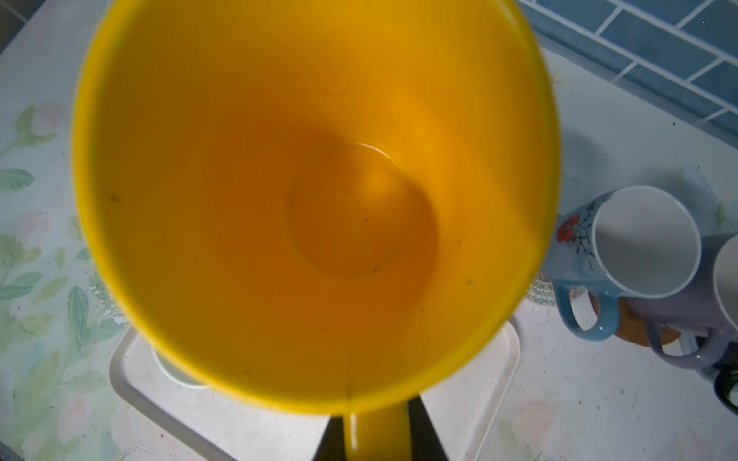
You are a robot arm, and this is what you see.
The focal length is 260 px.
How far into the scene is the spot at pixel 560,346, counting from the camera? Give it in cm.
=> 29.5 cm, roughly.
Looking at this photo, would you say the spot at pixel 100,405 is nearer to the camera than the spot at pixel 595,171? (yes/no)
=> Yes
Tell me if the spot at pixel 598,132 is nearer to the camera than 80 cm. (yes/no)
=> Yes
From where this photo was taken, how far away is the spot at pixel 318,17? Give it in cm.
=> Roughly 5.6 cm from the viewpoint.
Checking: how far is the spot at pixel 595,437 from my camera right now? Give it in cm.
=> 28.0 cm.
